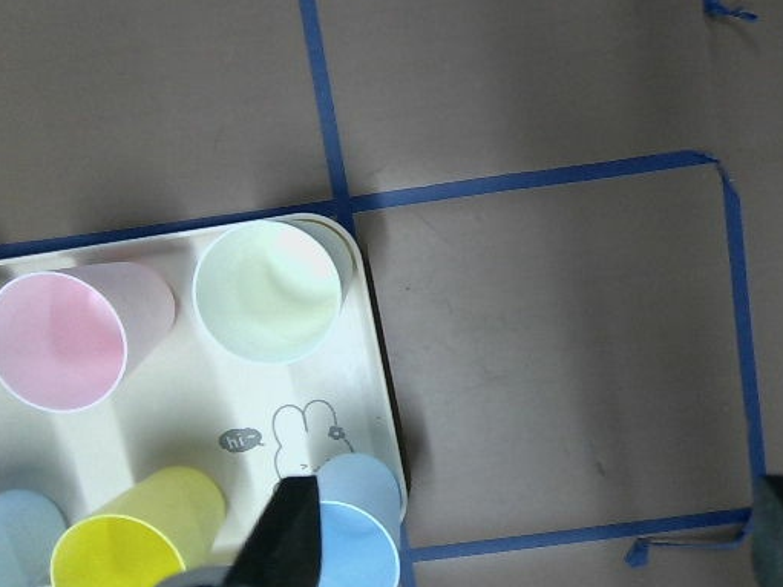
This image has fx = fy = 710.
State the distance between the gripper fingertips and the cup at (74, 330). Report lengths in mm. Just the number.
373

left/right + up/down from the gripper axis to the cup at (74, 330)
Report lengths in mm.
left 263 and down 30

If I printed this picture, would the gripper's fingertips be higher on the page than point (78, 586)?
yes

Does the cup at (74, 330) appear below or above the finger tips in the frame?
above

